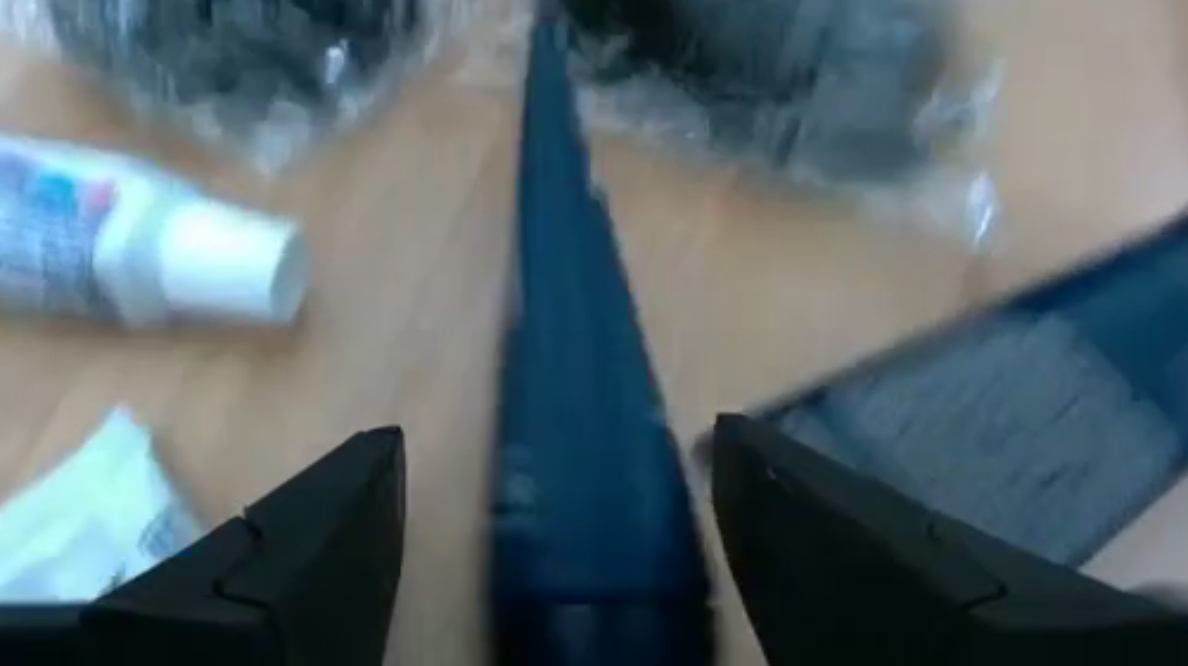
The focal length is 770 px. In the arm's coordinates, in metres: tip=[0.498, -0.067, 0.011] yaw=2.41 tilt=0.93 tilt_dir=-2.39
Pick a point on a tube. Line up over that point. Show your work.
Tube: pixel (20, 221)
Where the gripper would land: (554, 444)
Error right in the picture ≈ -0.079 m
Error up in the picture ≈ 0.028 m
Picture right, in the arm's axes = (cos(yaw), sin(yaw)) = (cos(2.41), sin(2.41)) = (-0.744, 0.668)
Picture up, in the arm's axes = (-sin(yaw), cos(yaw)) = (-0.668, -0.744)
Move = error right · picture right + error up · picture up = -0.079 · (-0.744, 0.668) + 0.028 · (-0.668, -0.744) = (0.040, -0.074) m
Target = tip + move = (0.498, -0.067) + (0.040, -0.074) = (0.538, -0.141) m
Distance to move = √(0.040² + (-0.074)²) = 0.084 m
Lined up already (within 0.02 m)? 0.084 ≥ 0.02, so no
